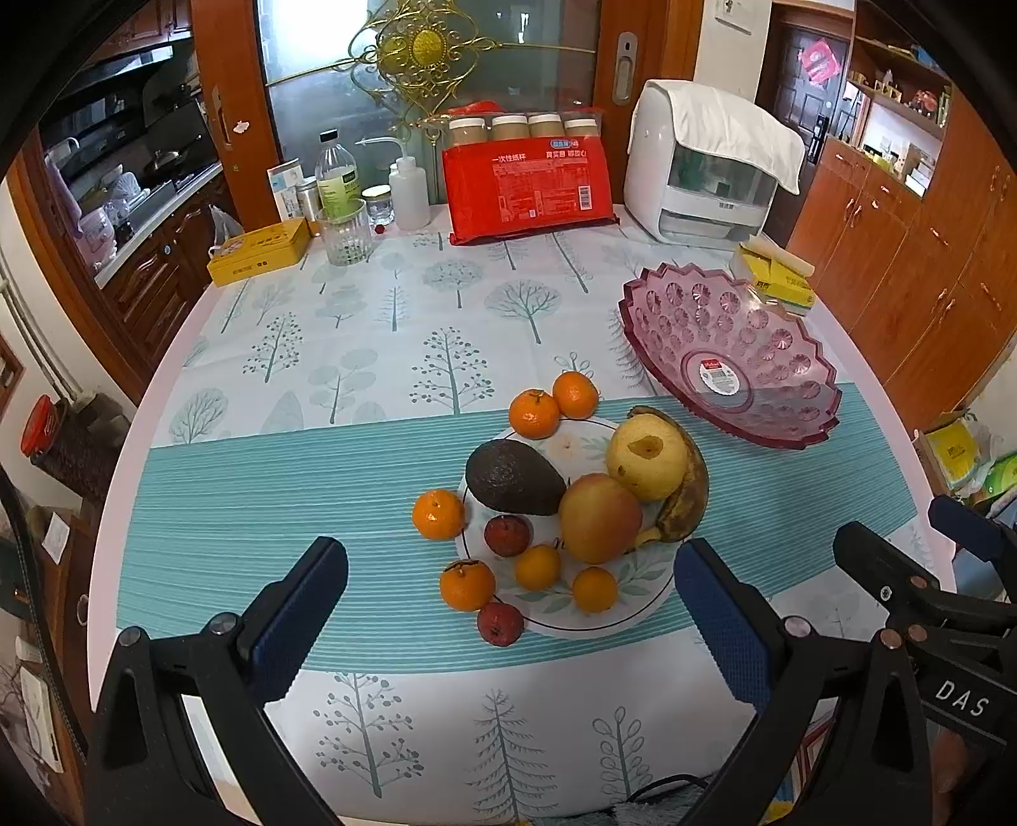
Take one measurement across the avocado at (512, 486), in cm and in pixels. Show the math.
Actual size ≈ 5.5 cm
Edges: (504, 512), (526, 444)
Size in the image = √((526 - 504)² + (512 - 444)²) = 71 px
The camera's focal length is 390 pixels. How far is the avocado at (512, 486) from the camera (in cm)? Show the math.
Depth = focal length × actual size / size in the image = 390 × 5.5 / 71 = 30.2 cm
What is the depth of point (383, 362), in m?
0.413
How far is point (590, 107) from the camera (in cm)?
48.9
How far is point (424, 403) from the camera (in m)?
0.382
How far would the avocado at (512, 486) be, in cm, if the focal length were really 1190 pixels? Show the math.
Depth = focal length × actual size / size in the image = 1190 × 5.5 / 71 = 92.2 cm
